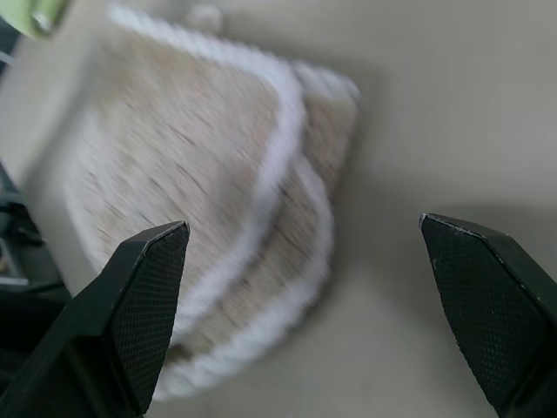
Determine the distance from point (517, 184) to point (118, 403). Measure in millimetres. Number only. 106
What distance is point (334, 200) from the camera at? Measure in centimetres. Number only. 11.5
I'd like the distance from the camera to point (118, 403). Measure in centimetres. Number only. 6.1
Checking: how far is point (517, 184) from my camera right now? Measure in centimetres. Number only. 9.1
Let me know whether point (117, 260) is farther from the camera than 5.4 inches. no
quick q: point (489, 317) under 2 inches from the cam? no
